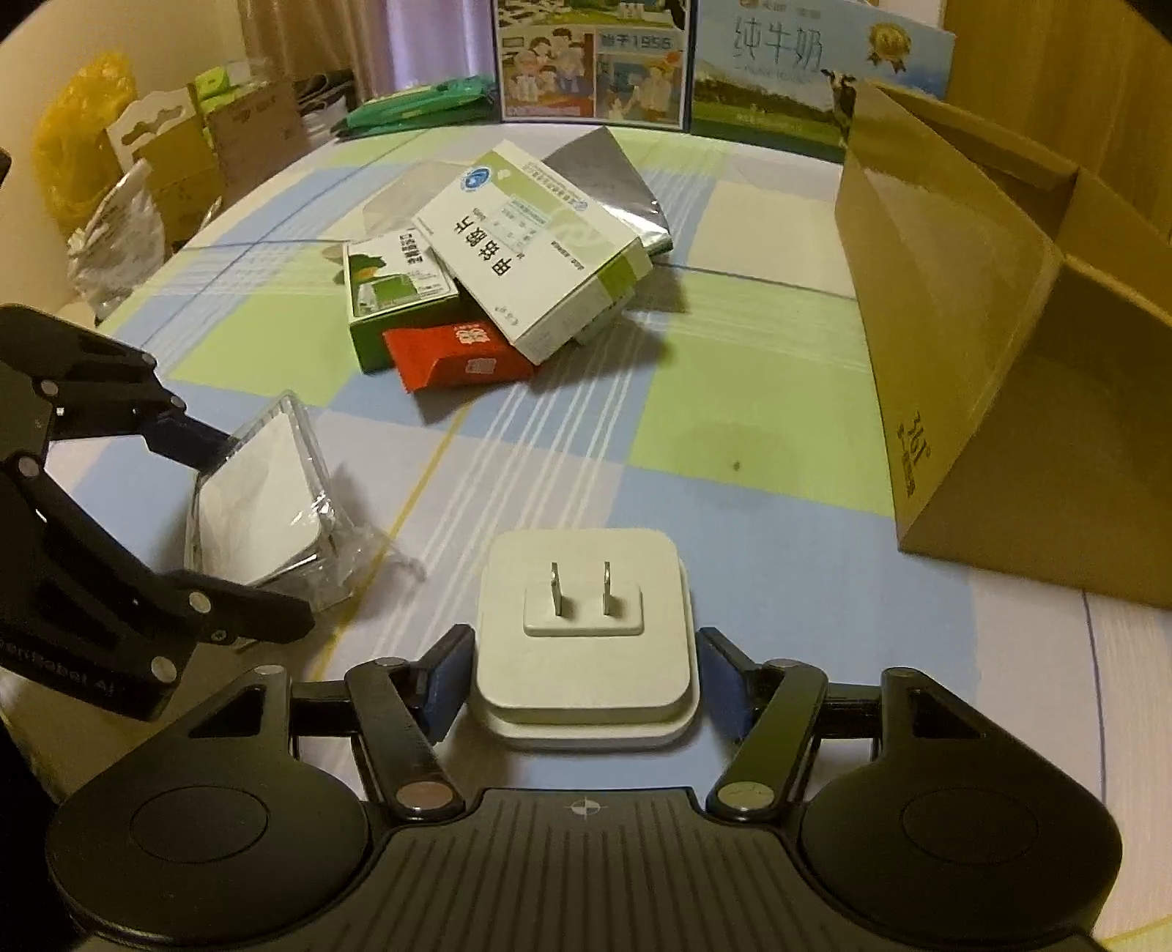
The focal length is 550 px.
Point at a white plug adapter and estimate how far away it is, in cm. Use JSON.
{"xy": [584, 626], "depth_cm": 12.9}
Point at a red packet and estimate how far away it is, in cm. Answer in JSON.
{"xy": [453, 355], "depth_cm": 22.8}
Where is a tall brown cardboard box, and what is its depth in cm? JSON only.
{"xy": [1015, 292], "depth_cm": 11.2}
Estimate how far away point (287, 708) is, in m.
0.07
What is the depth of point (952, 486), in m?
0.16
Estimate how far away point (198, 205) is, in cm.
86.8
